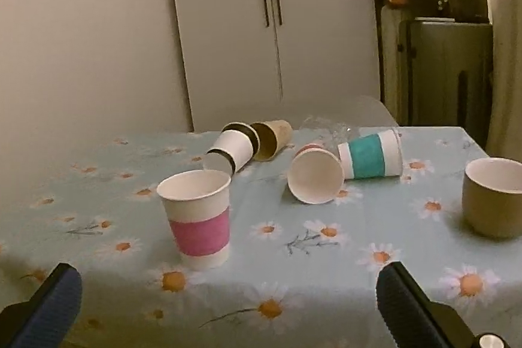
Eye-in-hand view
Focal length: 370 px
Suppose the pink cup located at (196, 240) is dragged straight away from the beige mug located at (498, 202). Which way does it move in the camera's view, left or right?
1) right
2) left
2)
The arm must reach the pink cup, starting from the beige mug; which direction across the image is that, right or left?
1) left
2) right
1)
